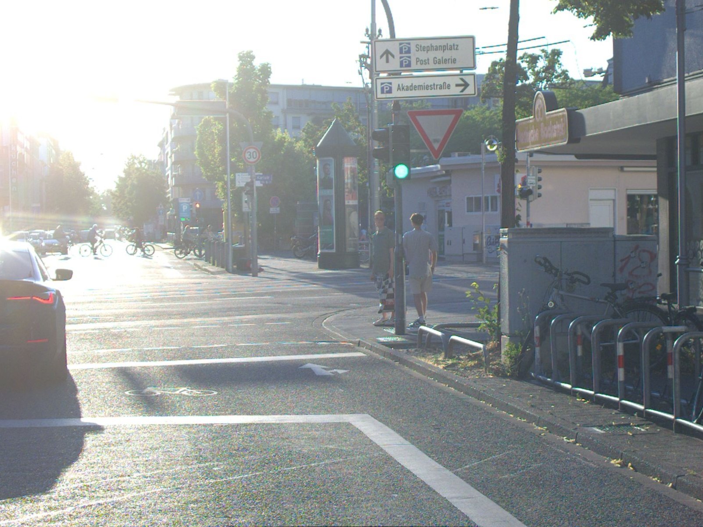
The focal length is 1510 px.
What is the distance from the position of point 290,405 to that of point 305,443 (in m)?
2.42

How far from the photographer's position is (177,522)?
26.5 feet

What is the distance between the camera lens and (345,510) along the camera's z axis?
8.42m

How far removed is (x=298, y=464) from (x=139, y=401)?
3954 mm

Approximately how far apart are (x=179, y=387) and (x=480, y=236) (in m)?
43.2

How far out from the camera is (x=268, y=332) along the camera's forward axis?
23364mm

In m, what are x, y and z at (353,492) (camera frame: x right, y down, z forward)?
(0.01, 1.39, 9.15)

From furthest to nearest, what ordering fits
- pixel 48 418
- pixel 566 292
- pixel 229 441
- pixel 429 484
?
pixel 566 292, pixel 48 418, pixel 229 441, pixel 429 484

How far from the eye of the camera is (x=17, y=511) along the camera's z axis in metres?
8.34

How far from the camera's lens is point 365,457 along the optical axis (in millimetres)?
10554

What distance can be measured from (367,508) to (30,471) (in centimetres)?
256

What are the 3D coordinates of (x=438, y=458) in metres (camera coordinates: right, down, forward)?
(0.60, 1.35, 10.45)

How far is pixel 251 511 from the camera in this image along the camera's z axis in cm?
839

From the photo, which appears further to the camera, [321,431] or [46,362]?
[46,362]

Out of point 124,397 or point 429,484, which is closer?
point 429,484

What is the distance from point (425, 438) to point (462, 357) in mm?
6331

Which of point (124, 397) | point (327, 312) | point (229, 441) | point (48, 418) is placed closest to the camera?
point (229, 441)

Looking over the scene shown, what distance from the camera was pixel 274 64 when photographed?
5943 cm

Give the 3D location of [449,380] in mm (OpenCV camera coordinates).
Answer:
(1033, 1232, 15916)

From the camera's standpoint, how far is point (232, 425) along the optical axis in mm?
12121

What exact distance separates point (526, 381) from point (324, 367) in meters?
3.24

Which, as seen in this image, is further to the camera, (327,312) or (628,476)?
(327,312)

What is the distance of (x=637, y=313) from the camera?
586 inches
